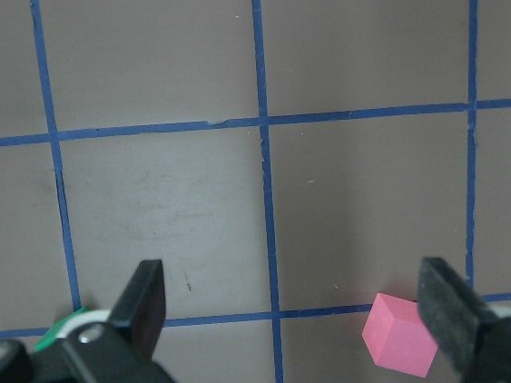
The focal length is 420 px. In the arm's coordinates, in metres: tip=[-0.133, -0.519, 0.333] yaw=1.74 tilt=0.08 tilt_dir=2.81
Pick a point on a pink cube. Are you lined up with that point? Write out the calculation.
Pink cube: at (401, 346)
Going straight down, the gripper lands at: (266, 159)
Gap right in the picture ≈ 0.141 m
Gap up in the picture ≈ -0.200 m
Picture right, in the arm's axes = (cos(yaw), sin(yaw)) = (cos(1.74), sin(1.74)) = (-0.168, 0.986)
Picture up, in the arm's axes = (-sin(yaw), cos(yaw)) = (-0.986, -0.168)
Move = gap right × picture right + gap up × picture up = 0.141 × (-0.168, 0.986) + (-0.200) × (-0.986, -0.168) = (0.174, 0.173) m
New position = tip + move = (-0.133, -0.519) + (0.174, 0.173) = (0.041, -0.346) m
Length of the move = √(0.174² + 0.173²) = 0.245 m
Lined up (within 0.02 m)? 0.245 ≥ 0.02, so no
